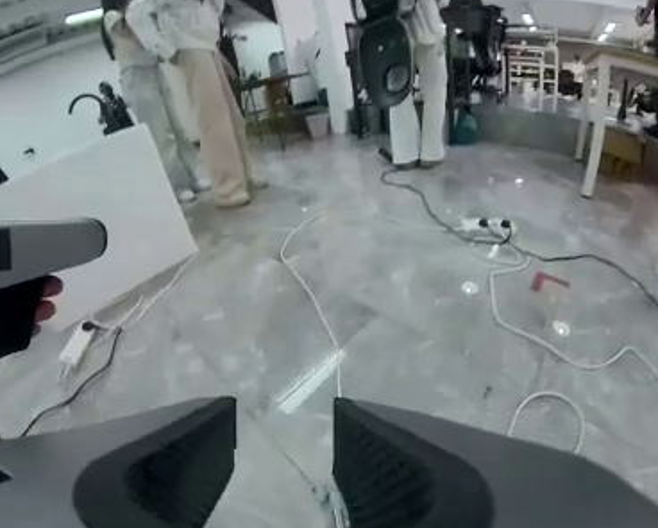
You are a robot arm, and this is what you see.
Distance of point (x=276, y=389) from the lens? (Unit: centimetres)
About 56.2 centimetres

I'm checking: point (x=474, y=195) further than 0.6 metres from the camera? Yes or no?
Yes

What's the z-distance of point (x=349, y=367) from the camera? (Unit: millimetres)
About 600 millimetres

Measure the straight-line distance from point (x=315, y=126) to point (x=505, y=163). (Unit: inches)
About 84.7 inches

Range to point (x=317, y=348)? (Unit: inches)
About 25.7 inches

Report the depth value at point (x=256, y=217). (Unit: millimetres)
About 1348 millimetres

